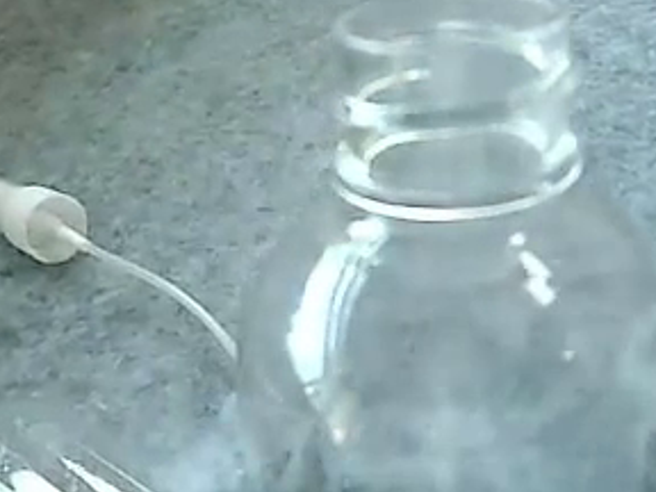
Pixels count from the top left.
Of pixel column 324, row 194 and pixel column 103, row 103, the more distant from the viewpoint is pixel column 103, row 103.
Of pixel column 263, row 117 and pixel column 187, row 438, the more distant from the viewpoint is pixel column 263, row 117.
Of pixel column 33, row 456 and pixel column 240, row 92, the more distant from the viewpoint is pixel column 240, row 92.
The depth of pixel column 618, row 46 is 14.1 inches.
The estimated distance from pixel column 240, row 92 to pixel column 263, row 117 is 0.9 inches.
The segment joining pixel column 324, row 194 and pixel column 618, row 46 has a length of 4.6 inches.
